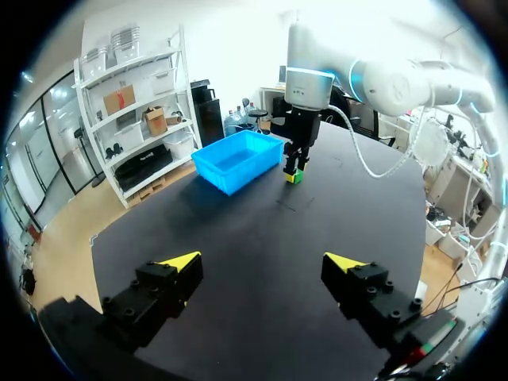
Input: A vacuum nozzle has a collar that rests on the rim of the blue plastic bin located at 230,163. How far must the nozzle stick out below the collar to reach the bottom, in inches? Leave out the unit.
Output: 2.6
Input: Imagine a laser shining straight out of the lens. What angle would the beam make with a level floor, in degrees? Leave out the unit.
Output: 40
